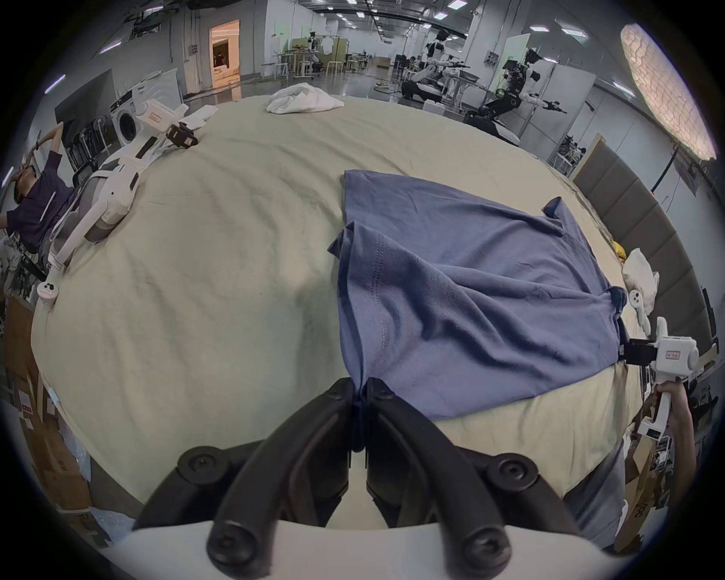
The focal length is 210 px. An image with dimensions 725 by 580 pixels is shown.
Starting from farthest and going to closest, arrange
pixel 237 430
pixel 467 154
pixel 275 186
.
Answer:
1. pixel 467 154
2. pixel 275 186
3. pixel 237 430

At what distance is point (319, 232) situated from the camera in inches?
8.85

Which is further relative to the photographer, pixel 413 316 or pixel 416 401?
pixel 413 316

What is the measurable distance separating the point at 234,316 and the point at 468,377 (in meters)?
0.21

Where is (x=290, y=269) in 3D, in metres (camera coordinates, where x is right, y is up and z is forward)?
(-0.070, 0.021, 0.198)

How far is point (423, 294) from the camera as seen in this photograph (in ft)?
0.58

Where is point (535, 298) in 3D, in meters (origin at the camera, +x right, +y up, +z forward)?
(0.222, -0.010, 0.217)

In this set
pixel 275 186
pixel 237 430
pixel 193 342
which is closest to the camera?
pixel 237 430

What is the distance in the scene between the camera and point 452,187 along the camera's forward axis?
318mm

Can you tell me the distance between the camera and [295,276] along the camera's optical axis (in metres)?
0.20

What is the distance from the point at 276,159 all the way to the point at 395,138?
27.0cm

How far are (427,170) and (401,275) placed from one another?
26.9cm

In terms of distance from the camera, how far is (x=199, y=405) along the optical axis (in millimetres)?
126

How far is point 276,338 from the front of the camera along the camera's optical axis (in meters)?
0.17

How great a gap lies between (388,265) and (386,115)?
60.1cm

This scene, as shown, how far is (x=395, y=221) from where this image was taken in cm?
24.5

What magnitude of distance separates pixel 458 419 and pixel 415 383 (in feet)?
0.18

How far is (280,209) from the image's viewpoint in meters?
0.24

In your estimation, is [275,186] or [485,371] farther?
[275,186]

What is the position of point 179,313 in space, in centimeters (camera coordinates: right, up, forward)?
(-18.0, -2.3, 15.8)

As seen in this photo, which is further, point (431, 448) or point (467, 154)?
point (467, 154)

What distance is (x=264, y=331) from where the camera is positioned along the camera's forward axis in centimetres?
16.7

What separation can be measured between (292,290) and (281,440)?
14.5 centimetres
